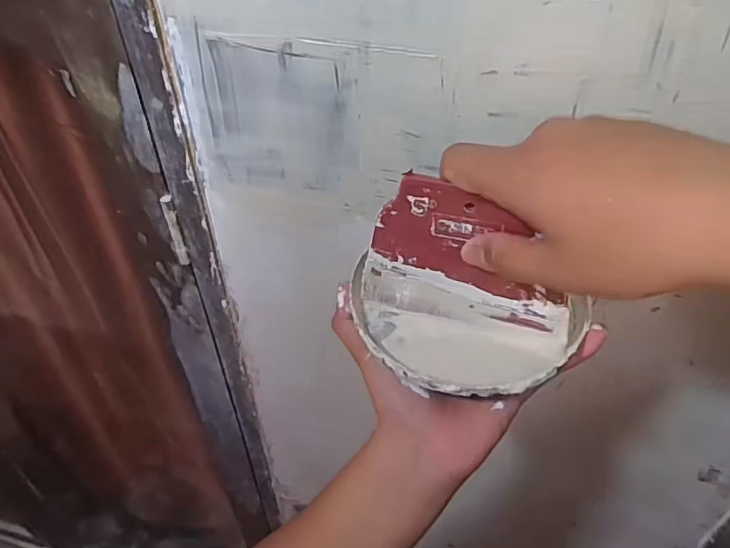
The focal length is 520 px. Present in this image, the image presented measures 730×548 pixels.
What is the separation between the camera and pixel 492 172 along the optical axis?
243 mm

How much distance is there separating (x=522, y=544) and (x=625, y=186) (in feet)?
2.529

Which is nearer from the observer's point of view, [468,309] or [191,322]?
[468,309]

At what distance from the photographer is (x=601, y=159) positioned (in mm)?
211

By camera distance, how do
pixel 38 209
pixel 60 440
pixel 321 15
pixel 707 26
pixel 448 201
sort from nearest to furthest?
pixel 448 201
pixel 707 26
pixel 321 15
pixel 38 209
pixel 60 440

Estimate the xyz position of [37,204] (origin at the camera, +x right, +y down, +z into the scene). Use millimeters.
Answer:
(-573, -121, 901)

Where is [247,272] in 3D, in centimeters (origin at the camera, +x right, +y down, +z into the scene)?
(-12.6, -0.3, 55.9)

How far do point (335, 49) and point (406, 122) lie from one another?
7.3cm

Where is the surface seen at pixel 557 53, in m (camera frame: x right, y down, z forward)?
(0.123, -0.141, 0.335)

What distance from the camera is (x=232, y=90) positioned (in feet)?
1.347

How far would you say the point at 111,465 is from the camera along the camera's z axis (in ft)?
5.649

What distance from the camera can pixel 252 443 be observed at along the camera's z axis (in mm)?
783

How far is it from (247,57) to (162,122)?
0.109m

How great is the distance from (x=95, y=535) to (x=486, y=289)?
195.4 cm

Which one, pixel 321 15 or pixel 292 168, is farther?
pixel 292 168

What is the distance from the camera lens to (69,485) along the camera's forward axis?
5.459 ft

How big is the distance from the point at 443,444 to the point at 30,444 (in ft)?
5.549

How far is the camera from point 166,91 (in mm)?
425

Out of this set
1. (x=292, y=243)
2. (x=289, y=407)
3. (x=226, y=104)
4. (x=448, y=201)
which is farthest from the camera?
(x=289, y=407)

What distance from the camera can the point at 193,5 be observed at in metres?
0.372

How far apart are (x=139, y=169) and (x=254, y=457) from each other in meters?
0.494

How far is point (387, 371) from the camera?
12.26 inches

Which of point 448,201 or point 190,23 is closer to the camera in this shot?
point 448,201
